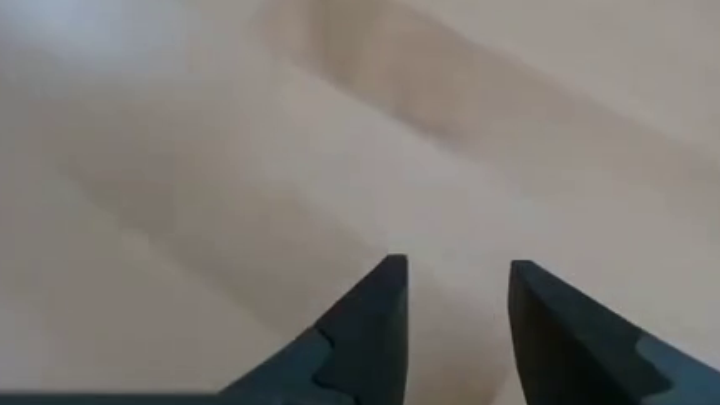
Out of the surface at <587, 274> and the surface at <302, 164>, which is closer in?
surface at <587, 274>
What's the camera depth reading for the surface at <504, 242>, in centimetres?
19.9
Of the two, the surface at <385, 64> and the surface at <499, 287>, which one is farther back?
surface at <385, 64>
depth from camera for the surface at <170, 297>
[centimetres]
21.9
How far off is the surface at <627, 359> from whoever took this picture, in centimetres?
6.2
